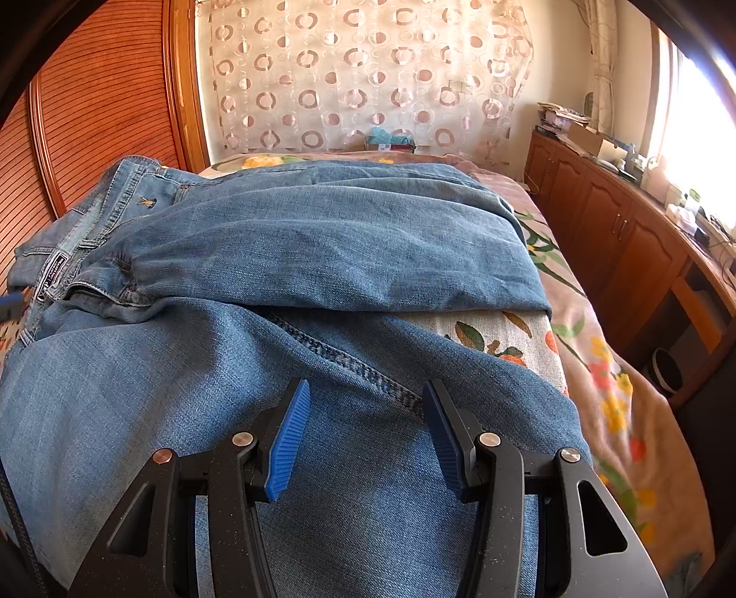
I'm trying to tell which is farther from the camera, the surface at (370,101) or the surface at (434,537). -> the surface at (370,101)
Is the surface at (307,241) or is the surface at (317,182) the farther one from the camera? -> the surface at (317,182)
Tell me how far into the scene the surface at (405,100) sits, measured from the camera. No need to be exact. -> approximately 1.5 metres
